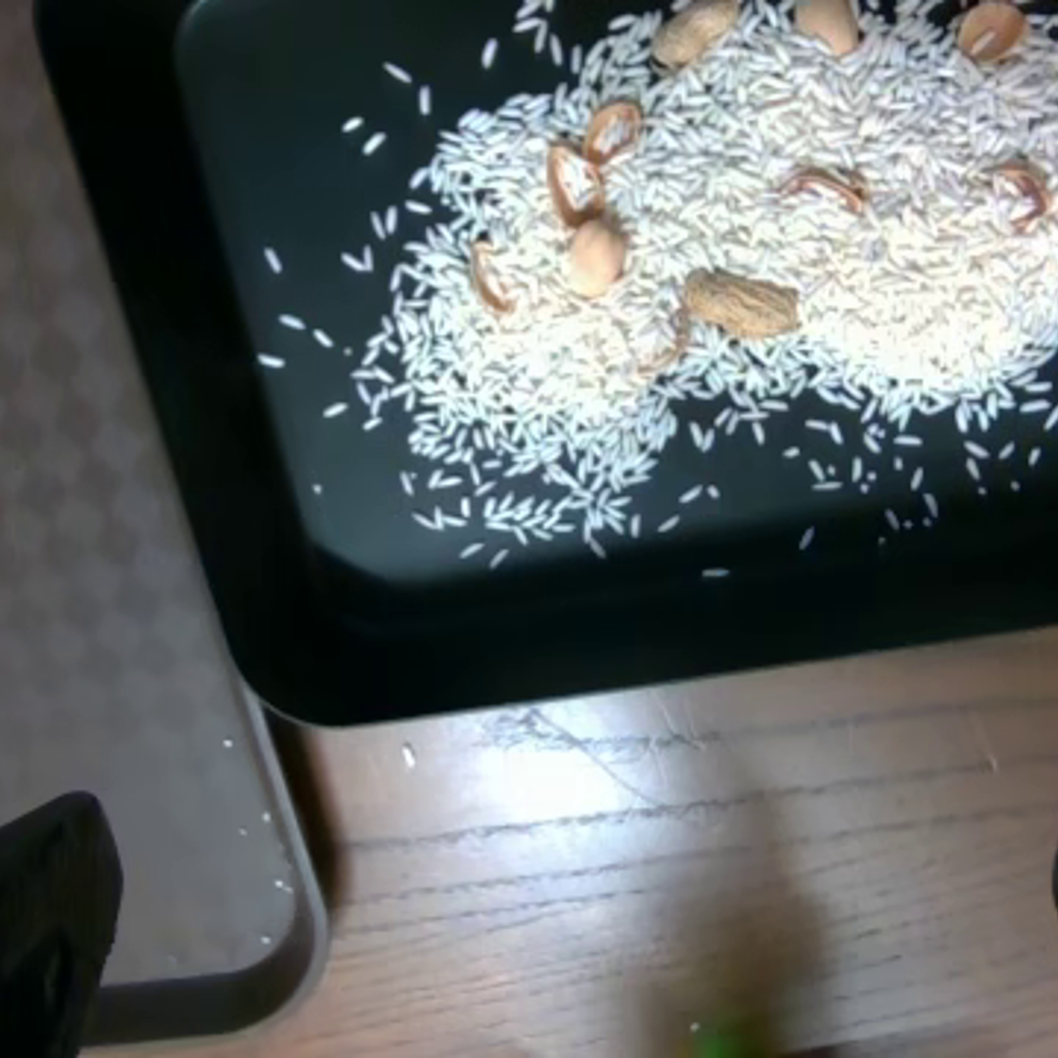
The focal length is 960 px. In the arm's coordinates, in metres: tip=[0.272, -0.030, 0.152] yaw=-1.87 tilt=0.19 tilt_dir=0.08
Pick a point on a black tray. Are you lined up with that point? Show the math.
Black tray: at (213, 86)
Where the gripper would land: (616, 504)
Offset right in the picture ≈ -0.100 m
Offset up in the picture ≈ 0.104 m
Picture right, in the arm's axes = (cos(yaw), sin(yaw)) = (cos(-1.87), sin(-1.87)) = (-0.295, -0.956)
Picture up, in the arm's axes = (-sin(yaw), cos(yaw)) = (0.956, -0.295)
Move = offset right × picture right + offset up × picture up = -0.100 × (-0.295, -0.956) + 0.104 × (0.956, -0.295) = (0.129, 0.065) m
New position = tip + move = (0.272, -0.030) + (0.129, 0.065) = (0.401, 0.035) m
Distance to move = √(0.129² + 0.065²) = 0.144 m
Lined up (within 0.02 m)? 0.144 ≥ 0.02, so no
